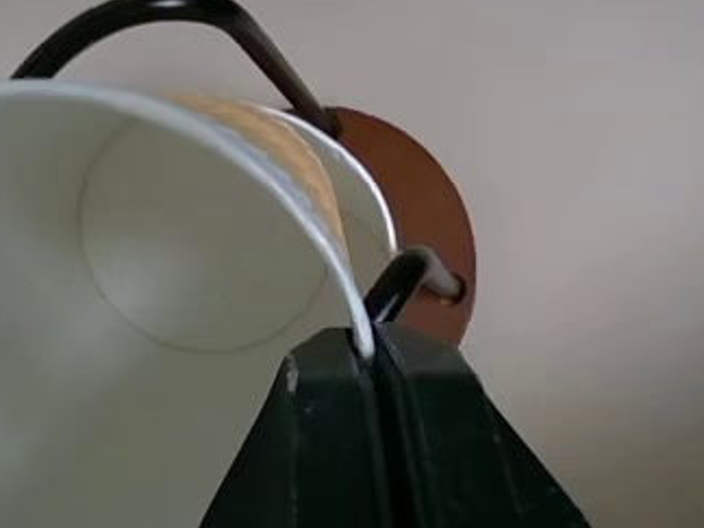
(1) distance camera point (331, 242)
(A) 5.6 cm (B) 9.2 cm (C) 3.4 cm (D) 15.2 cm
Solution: (B) 9.2 cm
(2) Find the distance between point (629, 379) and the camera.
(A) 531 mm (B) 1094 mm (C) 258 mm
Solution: (C) 258 mm
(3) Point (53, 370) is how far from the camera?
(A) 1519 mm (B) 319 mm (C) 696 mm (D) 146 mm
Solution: (D) 146 mm
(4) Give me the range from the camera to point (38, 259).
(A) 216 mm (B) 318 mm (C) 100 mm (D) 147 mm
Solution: (D) 147 mm
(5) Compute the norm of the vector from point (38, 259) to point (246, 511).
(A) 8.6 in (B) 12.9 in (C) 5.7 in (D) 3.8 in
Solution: (D) 3.8 in
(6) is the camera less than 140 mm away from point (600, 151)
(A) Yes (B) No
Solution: (B) No
